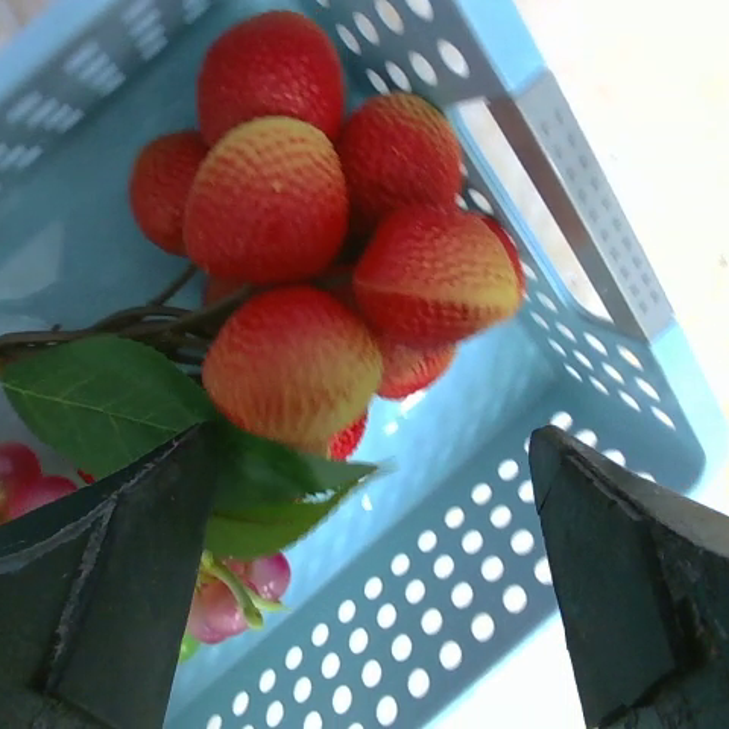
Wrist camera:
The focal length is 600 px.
Prompt: you're the gripper. is the light-blue basket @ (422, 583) less than 20 centimetres from your fingertips?
Response: Yes.

